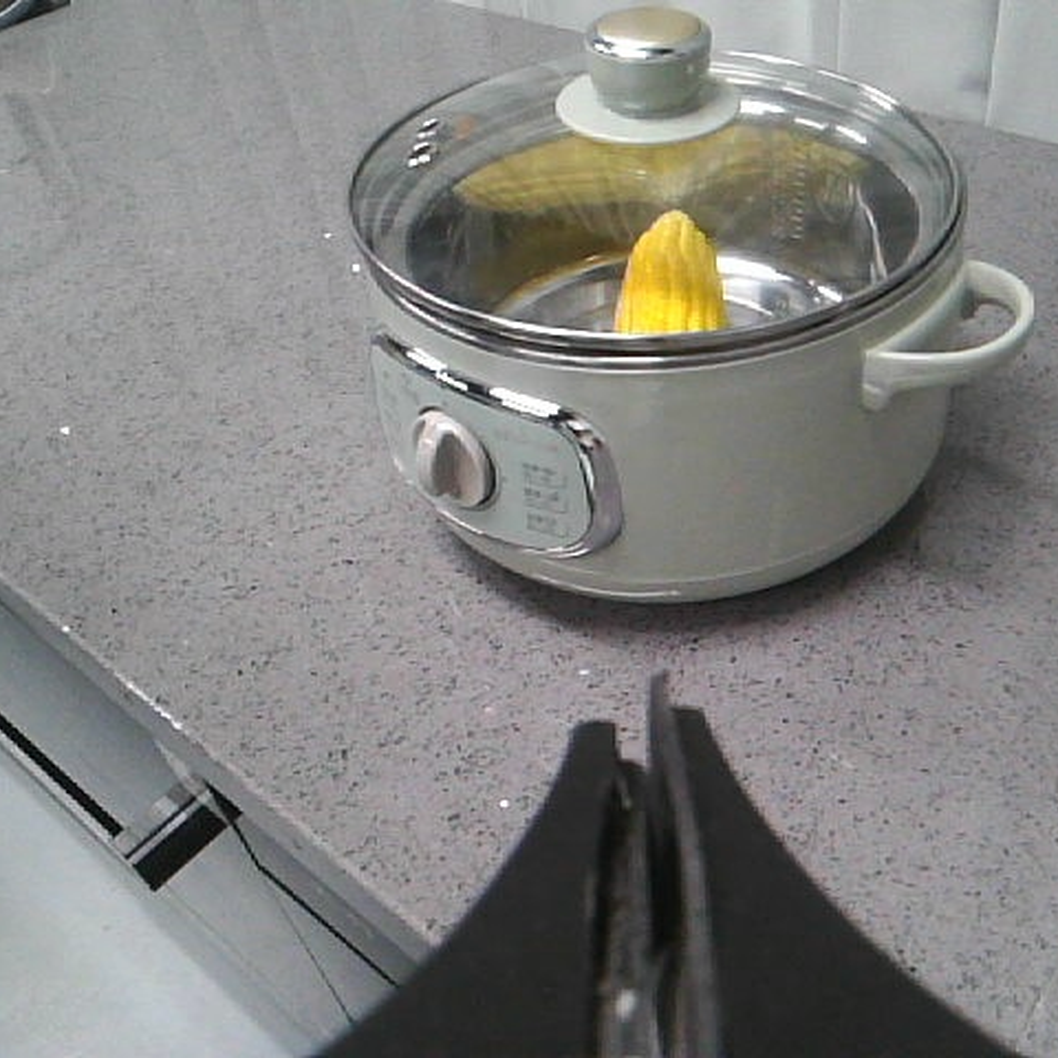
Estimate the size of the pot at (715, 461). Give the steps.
Real size: about 24.6 cm
Opposite edges: (389, 449), (960, 171)
Size in pixels = sqrt((960 - 389)^2 + (449 - 171)^2) = 635 px
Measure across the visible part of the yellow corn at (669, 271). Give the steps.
Real size: about 4.2 cm
Opposite edges: (625, 275), (720, 268)
Size in pixels = sqrt((720 - 625)^2 + (275 - 268)^2) = 95 px
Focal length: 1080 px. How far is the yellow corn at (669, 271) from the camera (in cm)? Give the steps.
Depth = focal length * real size / size in pixels = 1080 * 4.2 / 95 = 47.7 cm
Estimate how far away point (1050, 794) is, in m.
0.377
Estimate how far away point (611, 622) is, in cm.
44.7
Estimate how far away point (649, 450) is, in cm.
37.0
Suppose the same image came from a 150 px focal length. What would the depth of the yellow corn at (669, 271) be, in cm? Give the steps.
Depth = focal length * real size / size in pixels = 150 * 4.2 / 95 = 6.6 cm
